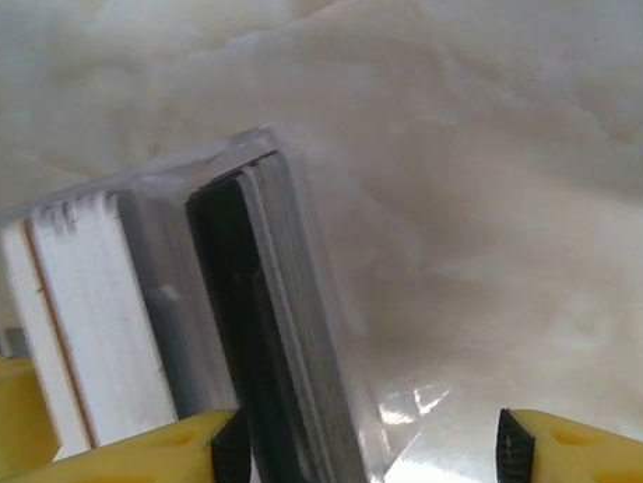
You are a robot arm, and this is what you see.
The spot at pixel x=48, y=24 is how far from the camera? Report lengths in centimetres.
17.7 cm
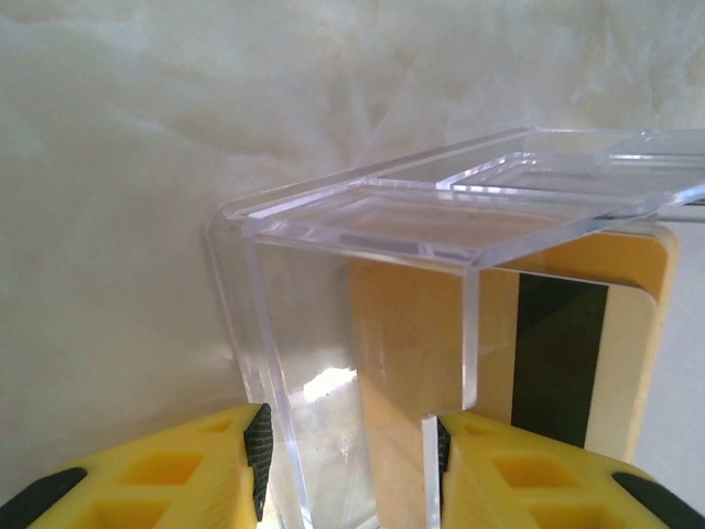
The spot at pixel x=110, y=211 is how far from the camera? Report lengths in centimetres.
6.9 cm
